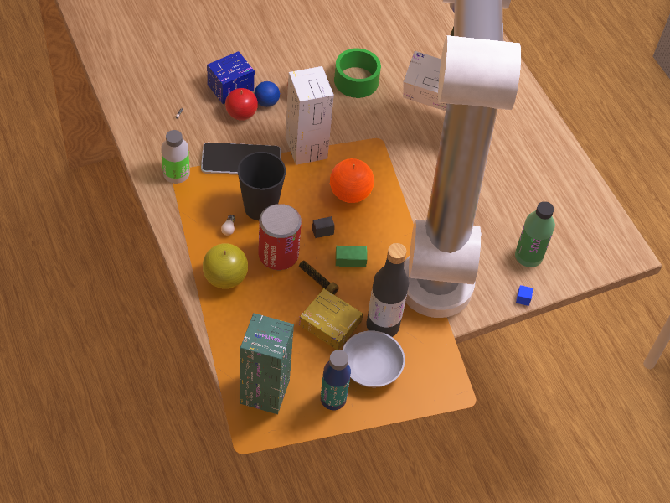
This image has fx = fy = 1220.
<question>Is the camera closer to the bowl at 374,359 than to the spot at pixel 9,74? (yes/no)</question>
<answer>yes</answer>
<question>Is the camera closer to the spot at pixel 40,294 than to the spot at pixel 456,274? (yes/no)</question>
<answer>no</answer>
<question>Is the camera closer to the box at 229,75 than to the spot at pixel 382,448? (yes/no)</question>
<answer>yes</answer>
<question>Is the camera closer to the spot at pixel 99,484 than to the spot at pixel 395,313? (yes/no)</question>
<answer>no</answer>
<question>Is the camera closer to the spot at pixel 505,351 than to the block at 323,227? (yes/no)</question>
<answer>no</answer>
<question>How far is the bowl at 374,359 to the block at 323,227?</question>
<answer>0.28 m</answer>
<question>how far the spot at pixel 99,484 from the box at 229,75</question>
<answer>1.00 m</answer>
